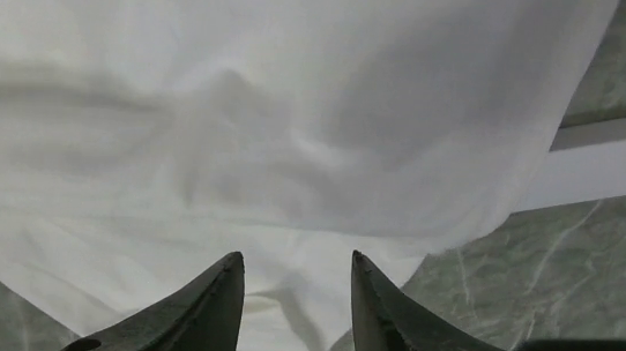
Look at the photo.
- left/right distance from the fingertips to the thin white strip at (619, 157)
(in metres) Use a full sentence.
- The lateral move that lines the hand up with the thin white strip at (619, 157) is 0.14 metres right.
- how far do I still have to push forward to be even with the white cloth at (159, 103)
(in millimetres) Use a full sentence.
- Projected onto the approach axis, the distance from the fingertips to the white cloth at (159, 103) comes to 83 millimetres.
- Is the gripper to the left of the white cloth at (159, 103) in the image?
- No
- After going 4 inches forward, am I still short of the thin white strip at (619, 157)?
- No
